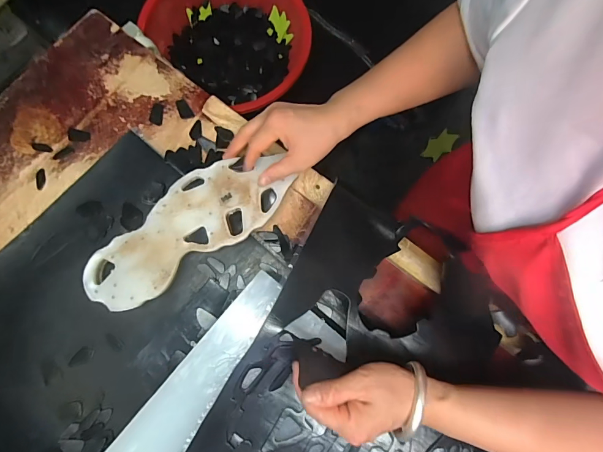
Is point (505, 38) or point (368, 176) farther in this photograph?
point (368, 176)

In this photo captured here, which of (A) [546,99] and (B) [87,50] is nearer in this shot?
(A) [546,99]

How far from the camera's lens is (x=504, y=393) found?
311 millimetres

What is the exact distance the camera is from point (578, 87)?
205 millimetres

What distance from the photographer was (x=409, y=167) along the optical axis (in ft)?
4.539

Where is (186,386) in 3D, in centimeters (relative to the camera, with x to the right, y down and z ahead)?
(-11.8, 16.5, 36.5)

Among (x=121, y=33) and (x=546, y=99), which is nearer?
(x=546, y=99)

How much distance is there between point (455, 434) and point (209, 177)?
1.197ft

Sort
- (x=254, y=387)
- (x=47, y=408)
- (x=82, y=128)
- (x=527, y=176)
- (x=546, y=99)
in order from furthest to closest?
(x=82, y=128), (x=47, y=408), (x=254, y=387), (x=527, y=176), (x=546, y=99)

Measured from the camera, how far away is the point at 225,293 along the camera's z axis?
429 millimetres

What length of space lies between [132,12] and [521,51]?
3.969 feet

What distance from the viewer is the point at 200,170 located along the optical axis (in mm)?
433

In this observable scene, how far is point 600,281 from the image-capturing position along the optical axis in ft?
0.750

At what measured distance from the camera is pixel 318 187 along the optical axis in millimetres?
448

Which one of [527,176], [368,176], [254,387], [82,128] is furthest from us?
[368,176]

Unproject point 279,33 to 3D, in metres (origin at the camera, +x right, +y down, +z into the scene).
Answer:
(-0.056, -0.496, 0.919)

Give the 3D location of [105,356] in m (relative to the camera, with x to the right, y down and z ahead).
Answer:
(-0.230, 0.152, 0.417)

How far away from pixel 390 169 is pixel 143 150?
42.21 inches

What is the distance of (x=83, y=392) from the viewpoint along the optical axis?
40.8 centimetres

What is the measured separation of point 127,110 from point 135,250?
19.7 centimetres

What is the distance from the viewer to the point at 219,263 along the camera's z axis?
436 millimetres

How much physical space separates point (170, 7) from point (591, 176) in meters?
0.992

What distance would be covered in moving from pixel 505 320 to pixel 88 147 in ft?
1.829
